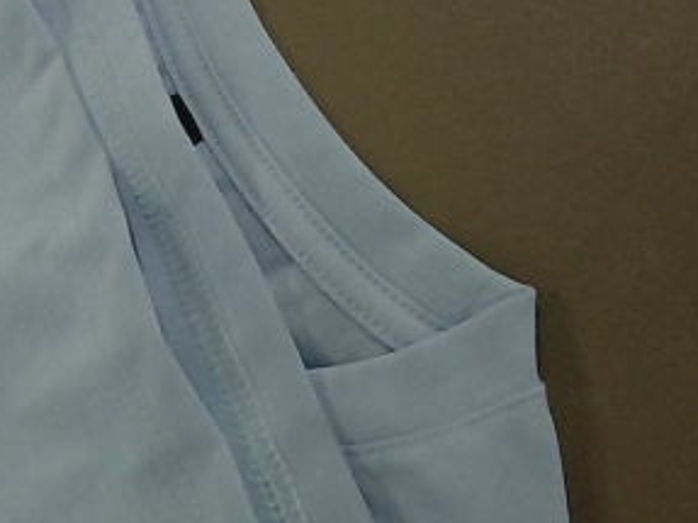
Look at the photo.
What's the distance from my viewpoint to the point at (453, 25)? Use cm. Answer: 25.1 centimetres.
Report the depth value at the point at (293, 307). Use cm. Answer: 24.3 centimetres.
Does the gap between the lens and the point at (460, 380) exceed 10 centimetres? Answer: Yes.
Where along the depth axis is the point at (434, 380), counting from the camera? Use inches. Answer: 9.0 inches.
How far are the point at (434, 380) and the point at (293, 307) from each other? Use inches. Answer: 1.4 inches.
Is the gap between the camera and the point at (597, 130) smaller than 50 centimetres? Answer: Yes.
